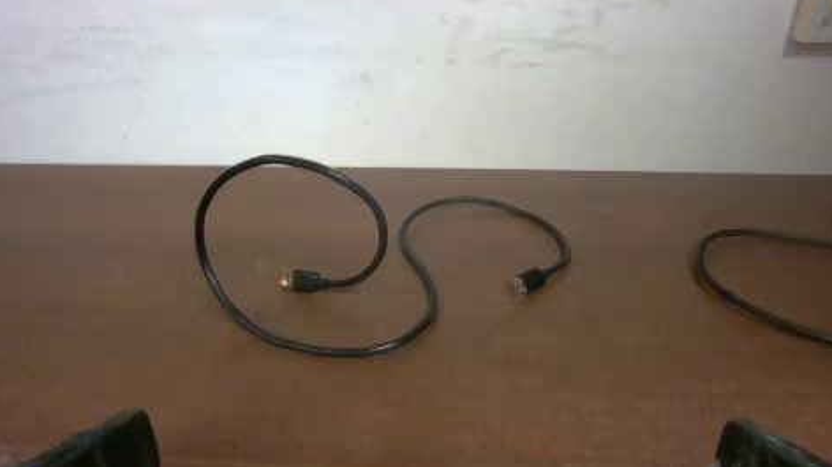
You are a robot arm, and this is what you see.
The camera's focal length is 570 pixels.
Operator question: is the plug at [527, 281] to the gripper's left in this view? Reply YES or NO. NO
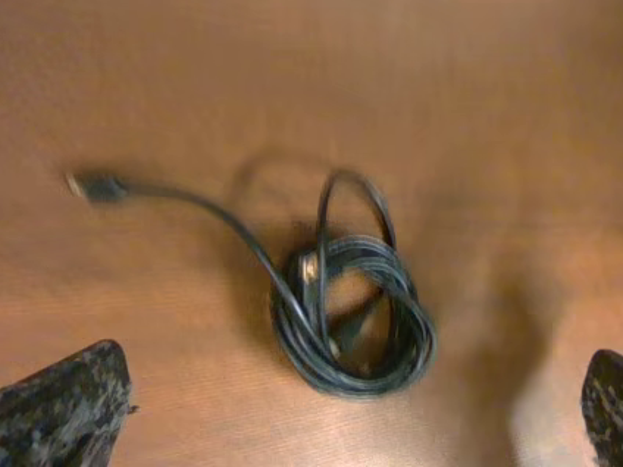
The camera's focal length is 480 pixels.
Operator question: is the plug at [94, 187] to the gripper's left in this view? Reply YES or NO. YES
